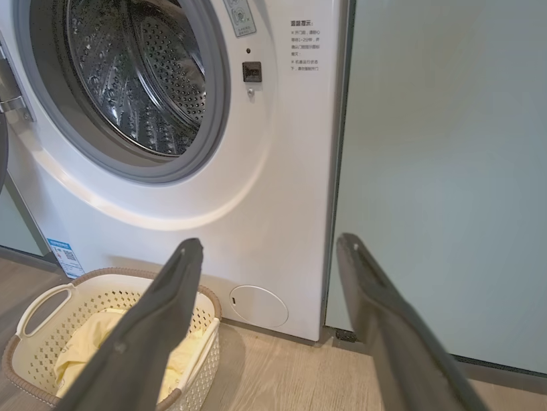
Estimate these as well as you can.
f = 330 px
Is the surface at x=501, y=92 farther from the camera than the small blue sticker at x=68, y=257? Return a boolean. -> false
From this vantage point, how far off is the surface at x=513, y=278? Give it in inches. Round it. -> approximately 16 inches
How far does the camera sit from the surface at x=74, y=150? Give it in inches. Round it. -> approximately 21 inches
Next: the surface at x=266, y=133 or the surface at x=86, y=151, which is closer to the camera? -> the surface at x=266, y=133
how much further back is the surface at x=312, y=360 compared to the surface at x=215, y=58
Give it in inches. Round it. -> approximately 9 inches
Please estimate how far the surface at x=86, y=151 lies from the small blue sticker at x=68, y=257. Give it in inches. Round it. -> approximately 12 inches
